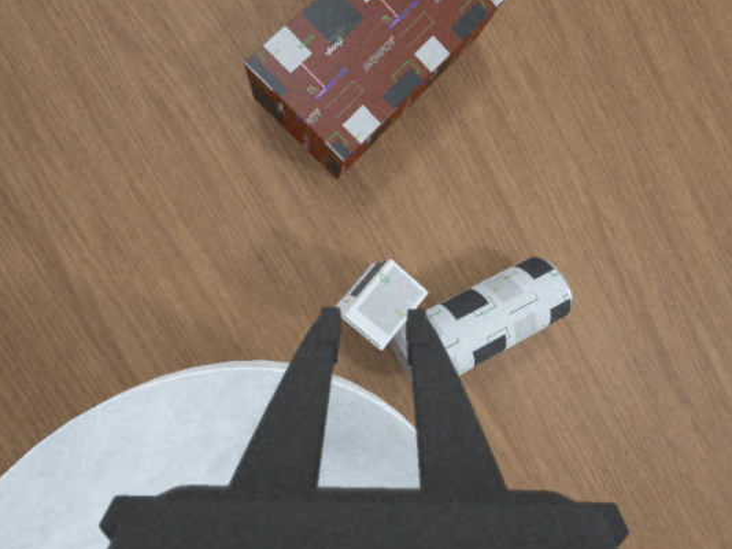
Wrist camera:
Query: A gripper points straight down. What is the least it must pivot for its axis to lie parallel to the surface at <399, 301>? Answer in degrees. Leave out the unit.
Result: 90
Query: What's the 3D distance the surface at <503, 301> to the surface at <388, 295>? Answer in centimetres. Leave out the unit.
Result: 9.3
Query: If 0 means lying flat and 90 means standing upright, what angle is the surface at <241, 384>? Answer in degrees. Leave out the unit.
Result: 51
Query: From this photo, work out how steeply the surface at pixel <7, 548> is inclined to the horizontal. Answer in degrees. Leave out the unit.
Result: 71
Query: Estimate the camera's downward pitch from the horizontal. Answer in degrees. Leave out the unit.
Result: 81
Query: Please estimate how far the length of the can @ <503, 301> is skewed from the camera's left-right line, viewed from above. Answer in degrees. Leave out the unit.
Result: 25
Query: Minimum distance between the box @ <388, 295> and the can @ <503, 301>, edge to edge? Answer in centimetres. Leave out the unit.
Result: 0.9
